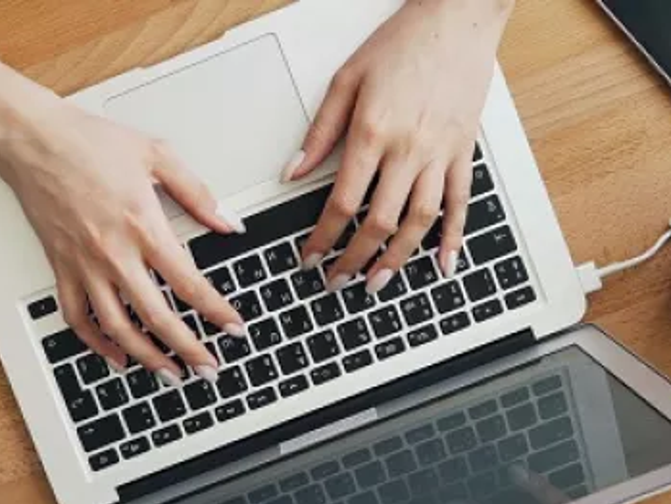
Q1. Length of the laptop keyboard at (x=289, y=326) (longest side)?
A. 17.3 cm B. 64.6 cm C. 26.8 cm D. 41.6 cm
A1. C. 26.8 cm

